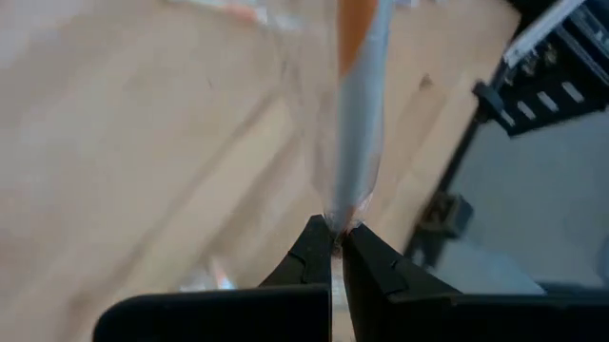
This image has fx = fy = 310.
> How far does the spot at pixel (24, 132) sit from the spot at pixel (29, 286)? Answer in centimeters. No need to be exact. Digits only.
13
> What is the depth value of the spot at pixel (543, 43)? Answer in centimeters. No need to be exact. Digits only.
53
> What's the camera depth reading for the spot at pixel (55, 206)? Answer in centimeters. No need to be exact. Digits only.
26
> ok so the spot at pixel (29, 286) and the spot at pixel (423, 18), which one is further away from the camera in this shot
spot at pixel (423, 18)
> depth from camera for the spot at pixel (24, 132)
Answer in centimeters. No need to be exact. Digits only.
26
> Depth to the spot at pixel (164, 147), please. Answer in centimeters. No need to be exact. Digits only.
30
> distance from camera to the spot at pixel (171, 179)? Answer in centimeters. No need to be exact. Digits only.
29
